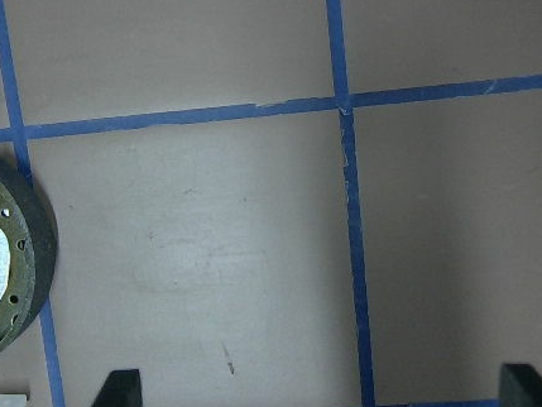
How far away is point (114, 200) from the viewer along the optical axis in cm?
43.4

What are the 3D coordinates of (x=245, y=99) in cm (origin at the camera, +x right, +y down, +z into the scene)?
(-1.8, -7.5, 41.5)

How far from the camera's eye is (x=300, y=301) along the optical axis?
0.444 meters

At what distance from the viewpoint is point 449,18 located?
399 mm

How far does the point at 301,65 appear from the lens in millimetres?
409

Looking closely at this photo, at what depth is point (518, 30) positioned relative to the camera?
399 millimetres

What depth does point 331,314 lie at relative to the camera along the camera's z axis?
44.5 centimetres

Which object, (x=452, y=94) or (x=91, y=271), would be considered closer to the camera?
(x=452, y=94)

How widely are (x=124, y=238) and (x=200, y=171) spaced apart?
0.252 feet

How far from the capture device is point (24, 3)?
40.8cm

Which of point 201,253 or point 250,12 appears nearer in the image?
point 250,12

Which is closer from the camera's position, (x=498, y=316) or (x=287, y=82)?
(x=287, y=82)

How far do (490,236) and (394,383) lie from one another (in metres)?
0.133

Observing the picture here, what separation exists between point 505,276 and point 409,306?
0.073 meters

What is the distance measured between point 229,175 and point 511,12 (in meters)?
0.227

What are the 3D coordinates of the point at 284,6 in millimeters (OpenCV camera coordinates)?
(10, -137, 402)

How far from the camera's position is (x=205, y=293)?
44.5 cm

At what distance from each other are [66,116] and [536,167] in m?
0.340

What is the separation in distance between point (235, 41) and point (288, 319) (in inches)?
8.21

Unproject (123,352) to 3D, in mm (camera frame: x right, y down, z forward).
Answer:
(-113, 114, 457)

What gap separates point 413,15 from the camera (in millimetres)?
399
